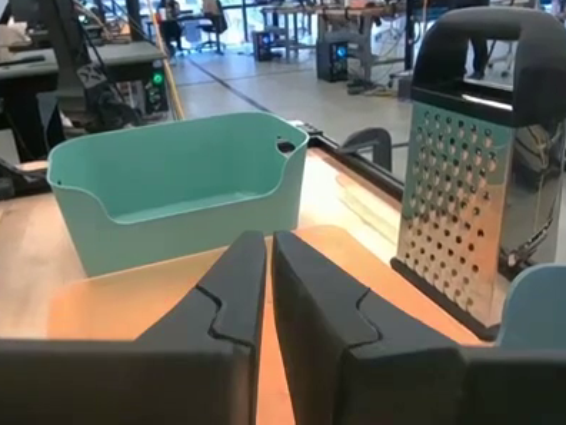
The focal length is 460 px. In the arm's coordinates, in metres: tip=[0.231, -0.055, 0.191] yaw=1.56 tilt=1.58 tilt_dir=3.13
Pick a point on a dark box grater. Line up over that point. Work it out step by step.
Dark box grater: pixel (483, 155)
Spot straight below the gripper: below the picture
Error right in the picture ≈ 0.170 m
Error up in the picture ≈ 0.227 m
Picture right, in the arm's axes = (cos(yaw), sin(yaw)) = (cos(1.56), sin(1.56)) = (0.011, 1.000)
Picture up, in the arm's axes = (-sin(yaw), cos(yaw)) = (-1.000, 0.011)
Move = error right × picture right + error up × picture up = 0.170 × (0.011, 1.000) + 0.227 × (-1.000, 0.011) = (-0.225, 0.172) m
New position = tip + move = (0.231, -0.055) + (-0.225, 0.172) = (0.006, 0.117) m
Distance to move = √((-0.225)² + 0.172²) = 0.283 m
Lined up before the move (within 0.02 m)? 0.283 ≥ 0.02, so no
